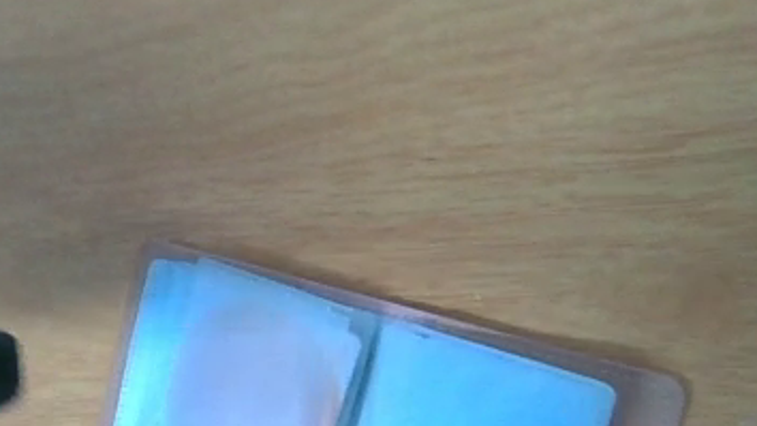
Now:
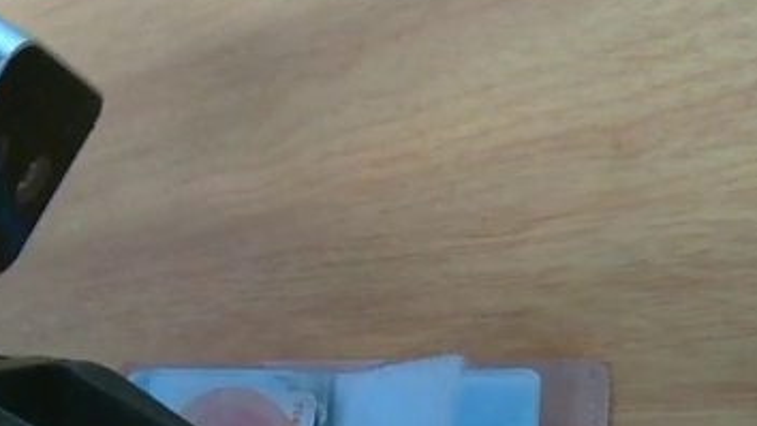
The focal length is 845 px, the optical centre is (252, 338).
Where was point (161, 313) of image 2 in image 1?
[211, 225]
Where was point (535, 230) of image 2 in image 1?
[686, 148]
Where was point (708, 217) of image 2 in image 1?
out of view
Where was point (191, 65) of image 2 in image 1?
out of view
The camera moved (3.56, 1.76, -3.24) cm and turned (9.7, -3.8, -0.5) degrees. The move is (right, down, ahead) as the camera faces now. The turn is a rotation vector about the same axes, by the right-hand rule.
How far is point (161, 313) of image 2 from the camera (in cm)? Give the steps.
Same point in image 1: (211, 225)
Lens distortion: small
Corrected for the turn = (211, 225) rotated by (-9.7, 3.8, 0.5) degrees = (268, 369)
Shift in x = 268 - 161 = 107 px
Pixels from centre = 268 - 252 = 16 px
Depth = (focal length * move right - pixels from centre * move ahead) / shift = (845 * 3.56 - 16 * (-3.24)) / 107 = (3008.2 - (-51.84)) / 107 = 3060.04 / 107 = 28.6 cm
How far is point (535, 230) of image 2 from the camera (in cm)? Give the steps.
Same point in image 1: (686, 148)
Lens distortion: small
Corrected for the turn = (686, 148) rotated by (-9.7, 3.8, 0.5) degrees = (749, 294)
Shift in x = 749 - 535 = 214 px
Pixels from centre = 749 - 252 = 497 px
Depth = (focal length * move right - pixels from centre * move ahead) / shift = (845 * 3.56 - 497 * (-3.24)) / 214 = (3008.2 - (-1610.28)) / 214 = 4618.48 / 214 = 21.6 cm
